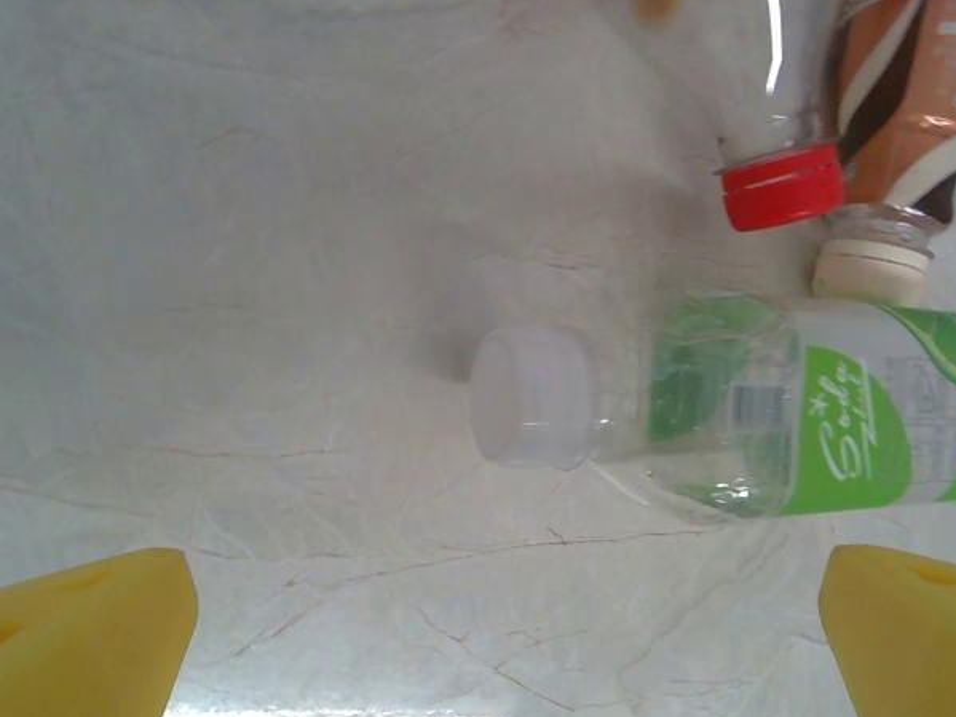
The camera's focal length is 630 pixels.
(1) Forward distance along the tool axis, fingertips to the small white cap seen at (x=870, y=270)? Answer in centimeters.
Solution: 12 cm more.
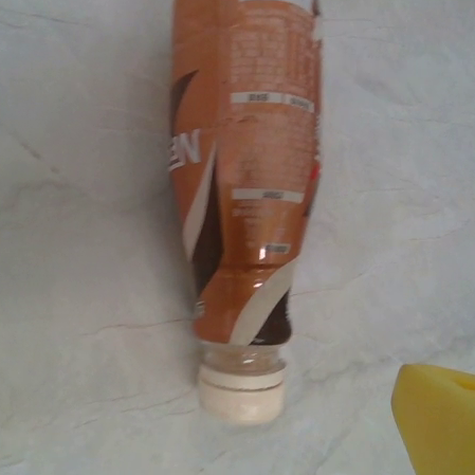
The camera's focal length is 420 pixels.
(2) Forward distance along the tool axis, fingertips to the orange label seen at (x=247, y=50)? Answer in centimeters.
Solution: 9 cm more.
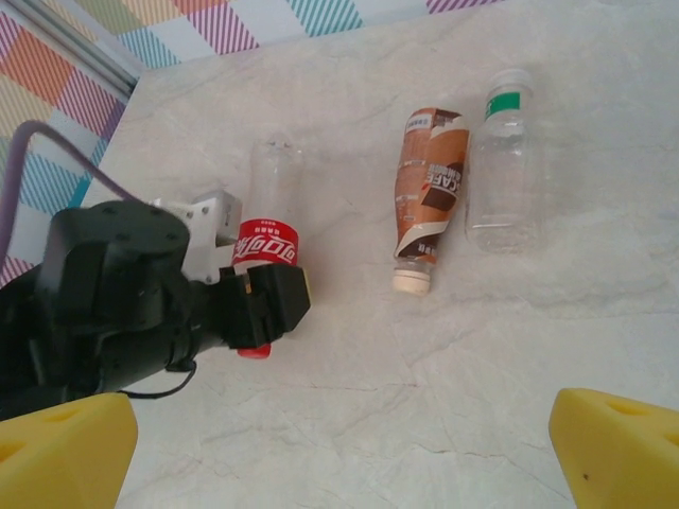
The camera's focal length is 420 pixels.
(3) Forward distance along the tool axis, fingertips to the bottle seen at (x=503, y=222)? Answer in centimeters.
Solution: 23 cm more.
